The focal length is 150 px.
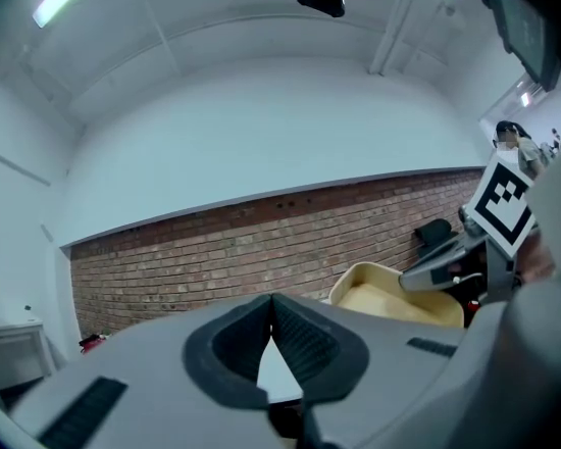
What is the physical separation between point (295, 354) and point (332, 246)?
2.933 ft

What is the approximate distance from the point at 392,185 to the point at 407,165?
18.7cm

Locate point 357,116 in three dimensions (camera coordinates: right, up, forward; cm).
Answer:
(61.2, 82.9, 99.0)

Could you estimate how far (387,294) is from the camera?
201 millimetres

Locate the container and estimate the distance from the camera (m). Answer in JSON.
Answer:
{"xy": [392, 292], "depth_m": 0.197}

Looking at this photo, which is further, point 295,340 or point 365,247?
point 365,247

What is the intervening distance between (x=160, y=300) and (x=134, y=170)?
949 mm

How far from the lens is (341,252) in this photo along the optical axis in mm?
914

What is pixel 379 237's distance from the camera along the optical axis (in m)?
0.947

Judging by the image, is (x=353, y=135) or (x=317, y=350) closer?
(x=317, y=350)

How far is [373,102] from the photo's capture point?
1.031m

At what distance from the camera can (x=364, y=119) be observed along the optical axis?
99.1cm

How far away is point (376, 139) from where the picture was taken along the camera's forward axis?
0.960 metres

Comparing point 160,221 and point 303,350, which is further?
point 160,221

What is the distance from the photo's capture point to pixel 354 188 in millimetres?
1011

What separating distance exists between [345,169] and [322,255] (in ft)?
1.773

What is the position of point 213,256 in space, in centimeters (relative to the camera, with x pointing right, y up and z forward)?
(-40.3, -19.8, 87.4)

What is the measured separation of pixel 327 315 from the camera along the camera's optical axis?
0.076 meters
